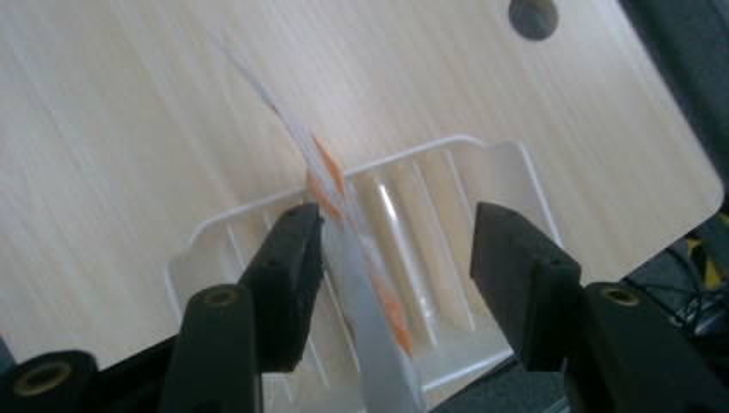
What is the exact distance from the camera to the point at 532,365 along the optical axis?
76mm

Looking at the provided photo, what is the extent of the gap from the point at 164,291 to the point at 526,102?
34.0cm

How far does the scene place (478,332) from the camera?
0.290 metres

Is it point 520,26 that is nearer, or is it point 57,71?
point 57,71

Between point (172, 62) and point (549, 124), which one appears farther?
point (549, 124)

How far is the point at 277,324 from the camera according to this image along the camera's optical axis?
7.3 centimetres

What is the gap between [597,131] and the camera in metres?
0.333

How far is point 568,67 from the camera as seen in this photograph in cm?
33.4

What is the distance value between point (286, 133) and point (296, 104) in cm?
2.6

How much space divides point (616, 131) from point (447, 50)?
0.557 ft

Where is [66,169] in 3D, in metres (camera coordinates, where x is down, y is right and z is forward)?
(-0.029, -0.231, 0.288)

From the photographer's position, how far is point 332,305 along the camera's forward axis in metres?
0.295

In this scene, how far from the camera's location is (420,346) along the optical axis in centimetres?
30.1

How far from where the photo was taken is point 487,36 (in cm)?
32.7

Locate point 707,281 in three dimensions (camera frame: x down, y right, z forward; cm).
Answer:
(19.2, 88.0, 95.2)

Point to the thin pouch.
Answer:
(332,195)

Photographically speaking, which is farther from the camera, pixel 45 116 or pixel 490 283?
pixel 45 116

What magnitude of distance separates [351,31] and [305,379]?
0.932 feet
